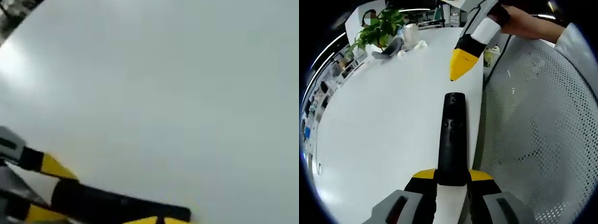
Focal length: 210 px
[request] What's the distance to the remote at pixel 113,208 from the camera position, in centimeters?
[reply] 16.7 cm
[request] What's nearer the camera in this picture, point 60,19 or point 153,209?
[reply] point 153,209
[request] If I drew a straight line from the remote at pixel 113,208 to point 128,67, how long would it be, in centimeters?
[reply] 18.4 cm
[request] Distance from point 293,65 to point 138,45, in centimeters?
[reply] 21.6 cm
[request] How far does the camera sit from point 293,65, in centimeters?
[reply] 18.9 cm
